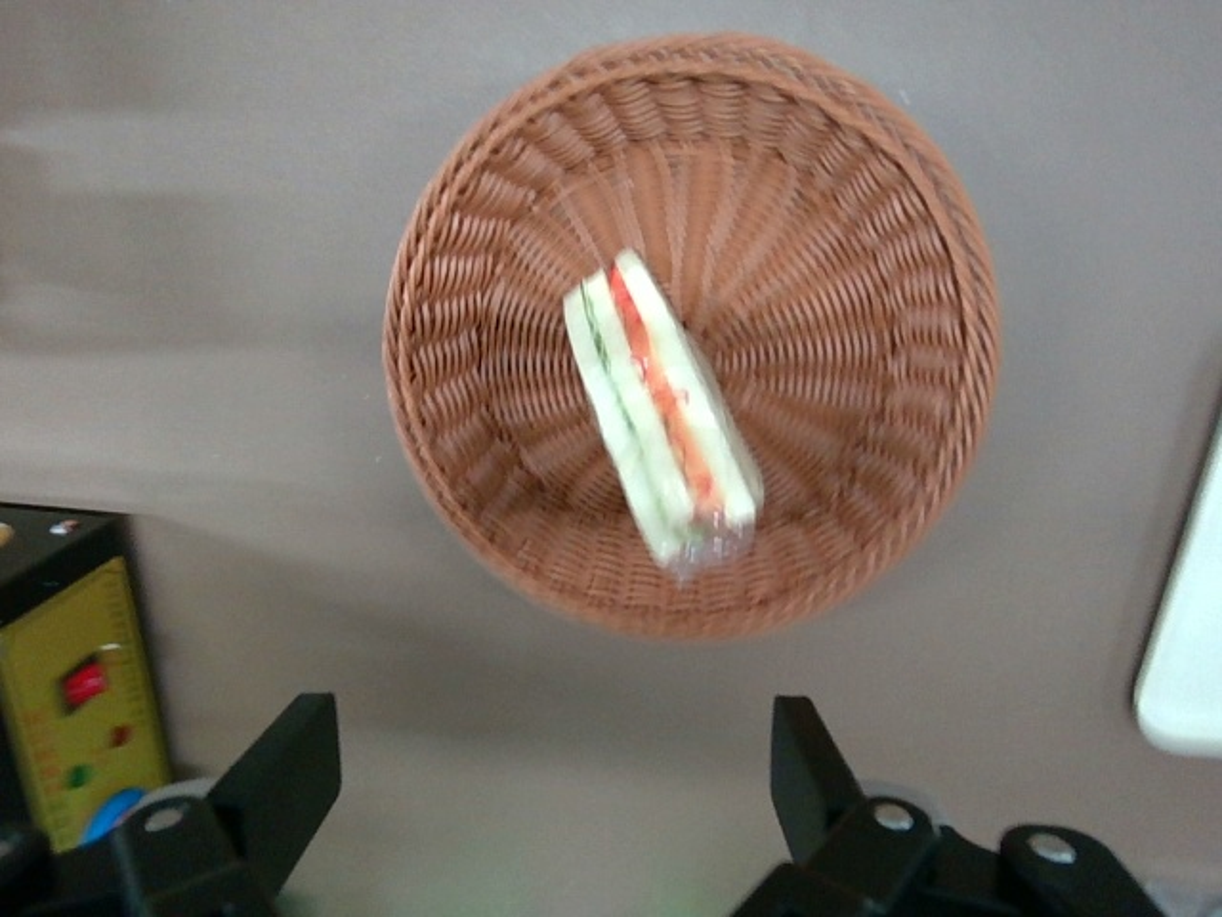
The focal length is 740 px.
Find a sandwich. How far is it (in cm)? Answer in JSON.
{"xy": [684, 467], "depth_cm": 31.2}
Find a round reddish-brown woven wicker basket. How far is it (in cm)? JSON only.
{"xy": [804, 228], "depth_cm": 36.5}
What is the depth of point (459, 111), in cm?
37.2
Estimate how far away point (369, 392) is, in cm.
43.0
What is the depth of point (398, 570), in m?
0.472
